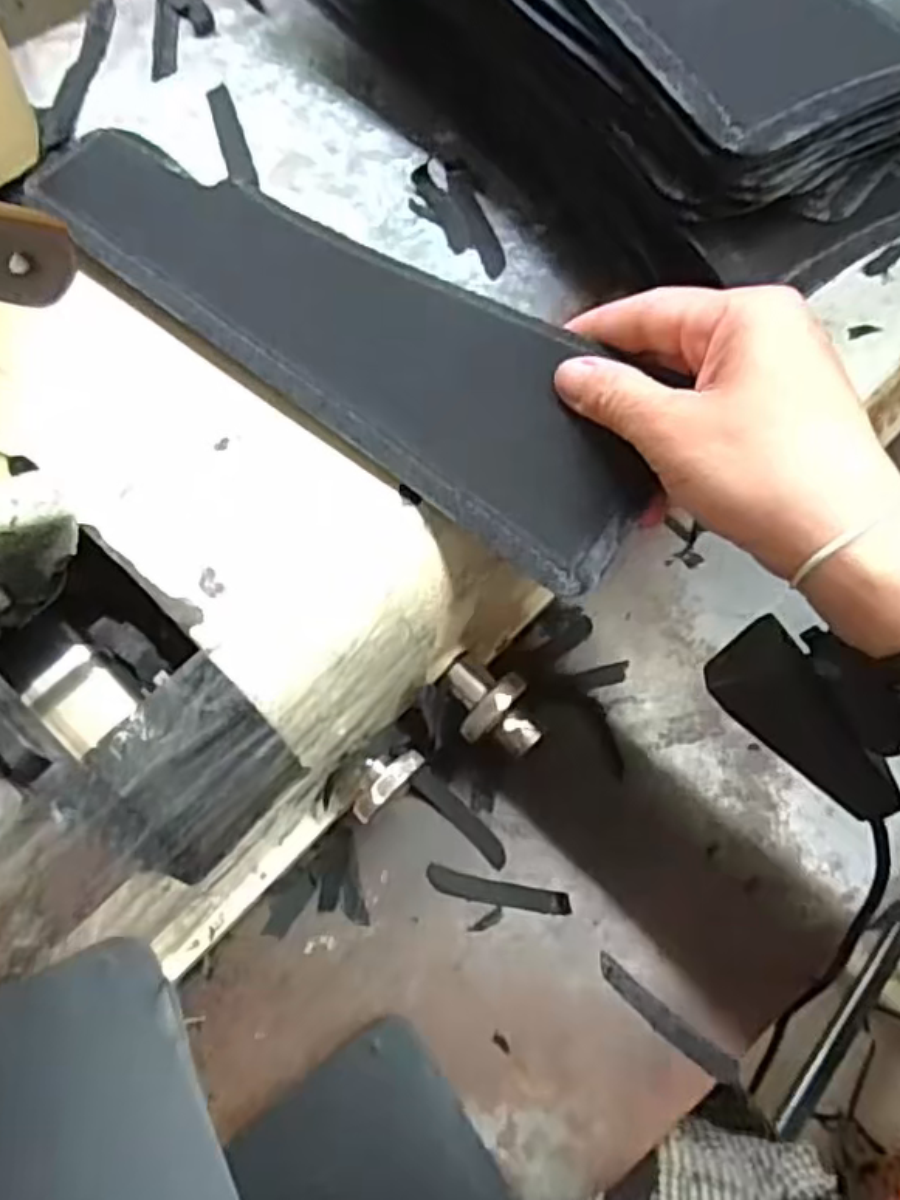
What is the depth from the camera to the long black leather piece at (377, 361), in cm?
31.9
